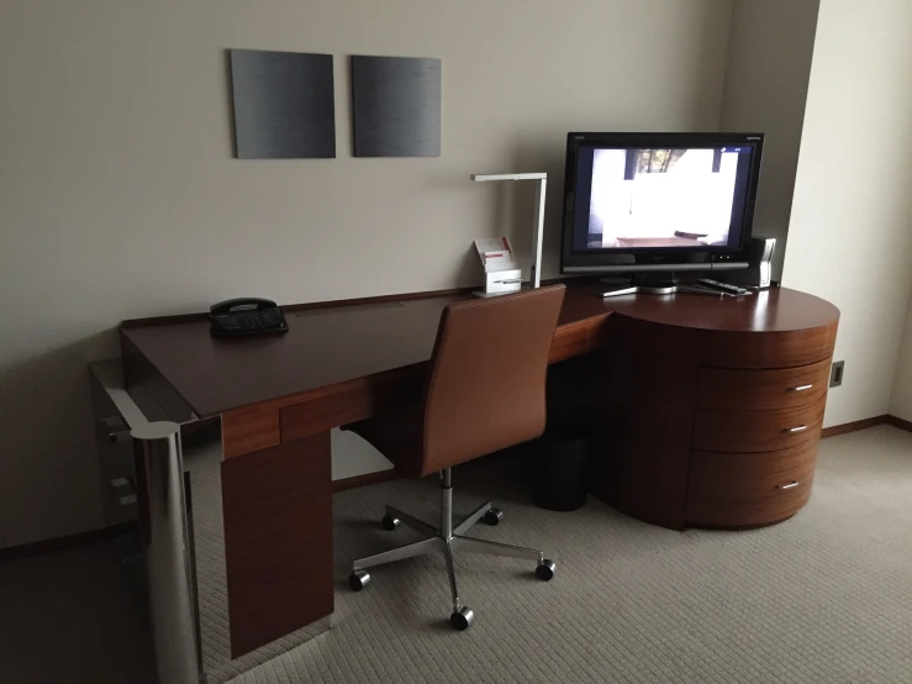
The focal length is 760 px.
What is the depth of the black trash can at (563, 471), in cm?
269.1
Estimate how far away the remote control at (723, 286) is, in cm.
288.9
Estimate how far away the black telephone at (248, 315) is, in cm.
225.2
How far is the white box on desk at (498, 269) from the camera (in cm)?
277.3
